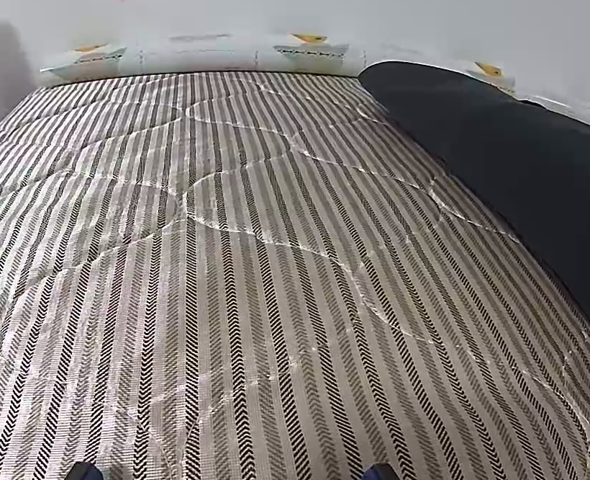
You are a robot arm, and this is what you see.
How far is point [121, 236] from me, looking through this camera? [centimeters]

20.4 cm.

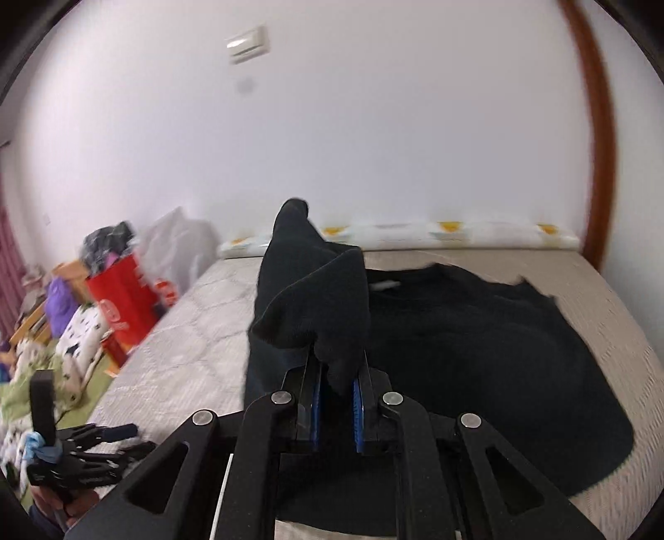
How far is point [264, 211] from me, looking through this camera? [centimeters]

58.9 cm.

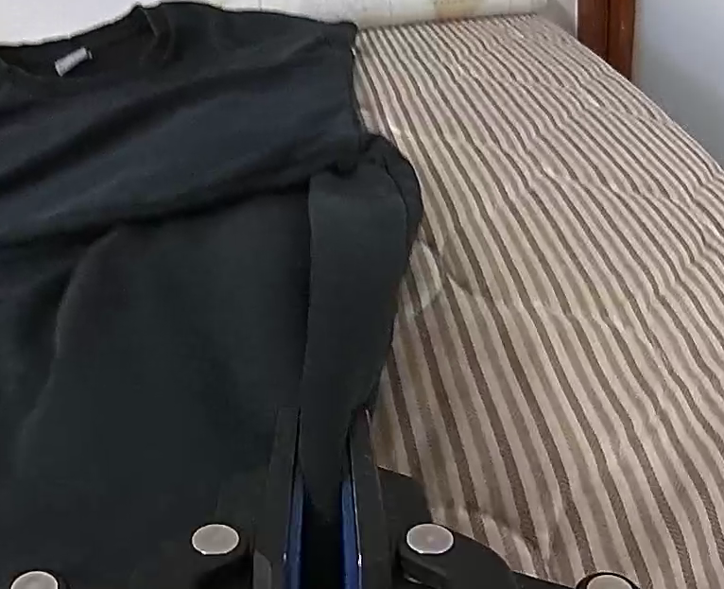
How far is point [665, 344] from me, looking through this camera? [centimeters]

23.1 cm.

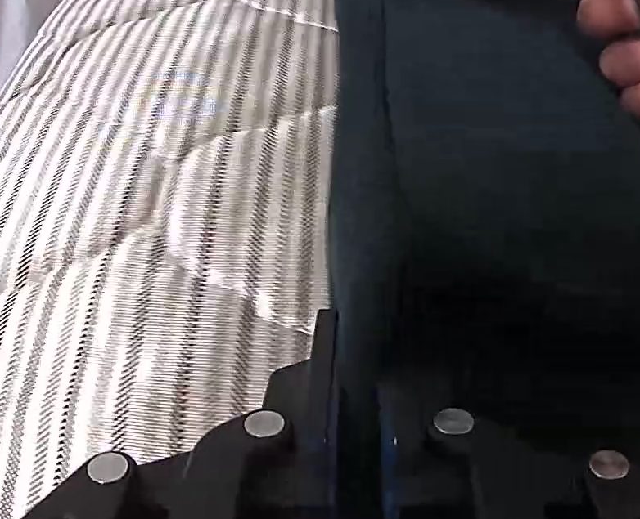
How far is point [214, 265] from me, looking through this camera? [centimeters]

15.0 cm.

